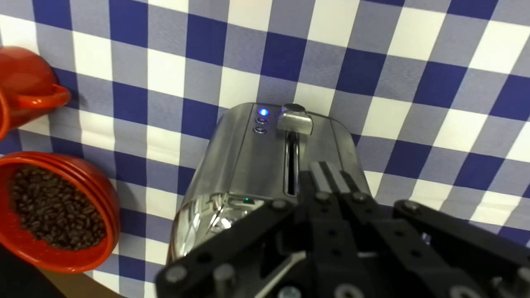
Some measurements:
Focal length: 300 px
The width across the lever located at (295, 123) works out to 0.030 m.
The estimated depth of the lever located at (295, 123) from the camera is 0.271 m.
